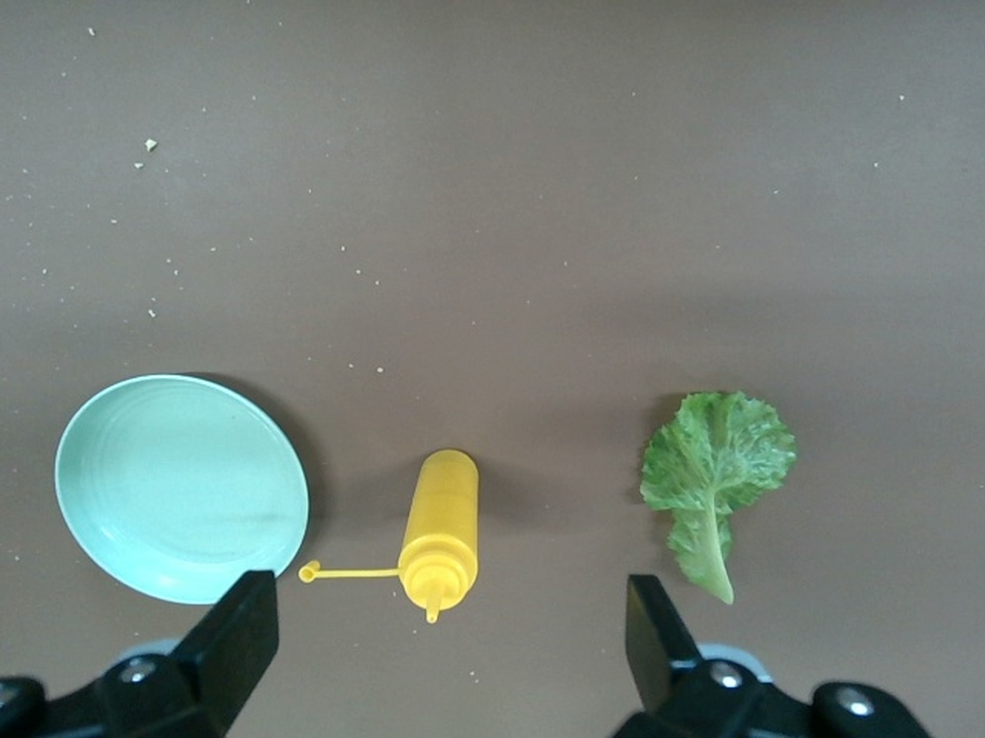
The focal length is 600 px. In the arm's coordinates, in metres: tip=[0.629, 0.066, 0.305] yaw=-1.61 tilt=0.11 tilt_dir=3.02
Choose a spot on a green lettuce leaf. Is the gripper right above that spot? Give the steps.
Green lettuce leaf: pixel (716, 469)
Going straight down, the gripper lands at: (482, 358)
Offset right in the image ≈ 0.181 m
Offset up in the image ≈ -0.085 m
Image right, in the arm's axes = (cos(yaw), sin(yaw)) = (cos(-1.61), sin(-1.61)) = (-0.039, -0.999)
Image up, in the arm's axes = (-sin(yaw), cos(yaw)) = (0.999, -0.039)
Move = offset right * image right + offset up * image up = 0.181 * (-0.039, -0.999) + (-0.085) * (0.999, -0.039) = (-0.092, -0.178) m
New position = tip + move = (0.629, 0.066) + (-0.092, -0.178) = (0.537, -0.112) m
Distance to move = sqrt((-0.092)^2 + (-0.178)^2) = 0.200 m
Lined up (within 0.02 m)? 0.200 >= 0.02, so no
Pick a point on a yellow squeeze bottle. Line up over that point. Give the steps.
Yellow squeeze bottle: pixel (439, 521)
Going straight down, the gripper lands at: (482, 358)
Offset right in the image ≈ -0.025 m
Offset up in the image ≈ -0.079 m
Image right, in the arm's axes = (cos(yaw), sin(yaw)) = (cos(-1.61), sin(-1.61)) = (-0.039, -0.999)
Image up, in the arm's axes = (-sin(yaw), cos(yaw)) = (0.999, -0.039)
Move = offset right * image right + offset up * image up = -0.025 * (-0.039, -0.999) + (-0.079) * (0.999, -0.039) = (-0.078, 0.028) m
New position = tip + move = (0.629, 0.066) + (-0.078, 0.028) = (0.551, 0.094) m
Distance to move = sqrt((-0.078)^2 + 0.028^2) = 0.083 m
Lined up before the move (within 0.02 m)? 0.083 >= 0.02, so no
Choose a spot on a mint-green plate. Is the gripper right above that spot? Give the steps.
Mint-green plate: pixel (177, 486)
Going straight down, the gripper lands at: (482, 358)
Offset right in the image ≈ -0.250 m
Offset up in the image ≈ -0.105 m
Image right, in the arm's axes = (cos(yaw), sin(yaw)) = (cos(-1.61), sin(-1.61)) = (-0.039, -0.999)
Image up, in the arm's axes = (-sin(yaw), cos(yaw)) = (0.999, -0.039)
Move = offset right * image right + offset up * image up = -0.250 * (-0.039, -0.999) + (-0.105) * (0.999, -0.039) = (-0.095, 0.254) m
New position = tip + move = (0.629, 0.066) + (-0.095, 0.254) = (0.534, 0.320) m
Distance to move = sqrt((-0.095)^2 + 0.254^2) = 0.271 m
Lined up (within 0.02 m)? 0.271 >= 0.02, so no
